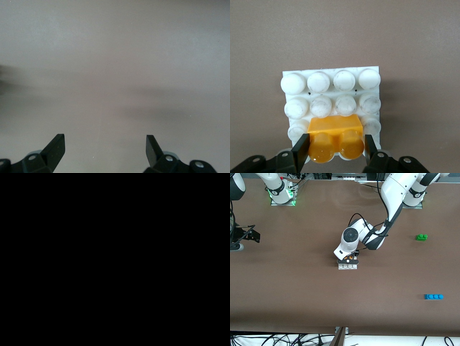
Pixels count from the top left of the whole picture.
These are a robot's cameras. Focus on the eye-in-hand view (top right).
Please give the three-axis offset from the jaws to the yellow block at (334,128). (Unit: centimeters)
=> left: 0 cm / up: 2 cm / back: 0 cm
